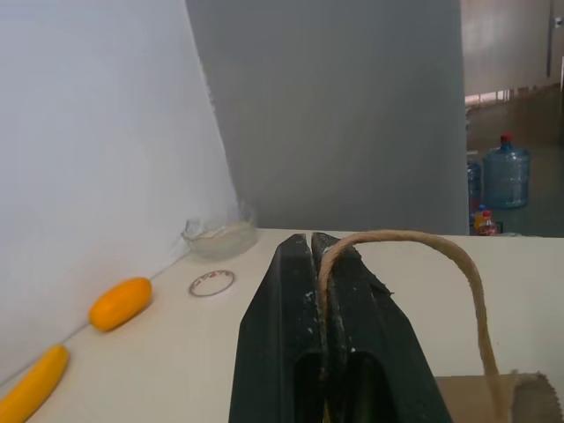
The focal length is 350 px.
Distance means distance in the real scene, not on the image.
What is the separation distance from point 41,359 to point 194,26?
2.456 feet

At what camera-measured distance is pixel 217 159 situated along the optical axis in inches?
36.55

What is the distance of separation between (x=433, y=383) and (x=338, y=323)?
17 millimetres

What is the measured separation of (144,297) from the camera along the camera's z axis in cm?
61.0

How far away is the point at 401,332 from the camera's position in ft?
0.202

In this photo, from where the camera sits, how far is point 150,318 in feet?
1.919

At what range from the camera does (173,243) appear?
2.562ft

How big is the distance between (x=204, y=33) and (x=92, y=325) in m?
0.673

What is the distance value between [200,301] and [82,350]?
19.0 cm

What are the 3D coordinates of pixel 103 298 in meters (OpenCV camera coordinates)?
(-0.301, 0.140, 0.589)

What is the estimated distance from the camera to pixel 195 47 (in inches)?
33.45

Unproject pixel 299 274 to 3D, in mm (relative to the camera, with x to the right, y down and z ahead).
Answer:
(3, 12, 71)

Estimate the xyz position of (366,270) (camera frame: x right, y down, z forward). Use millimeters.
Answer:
(17, 12, 73)

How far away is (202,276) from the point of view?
67.5cm

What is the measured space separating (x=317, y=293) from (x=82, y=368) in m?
0.560

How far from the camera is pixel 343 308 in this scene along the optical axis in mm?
63

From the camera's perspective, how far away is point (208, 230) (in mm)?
846

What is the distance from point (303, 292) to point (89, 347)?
23.43 inches
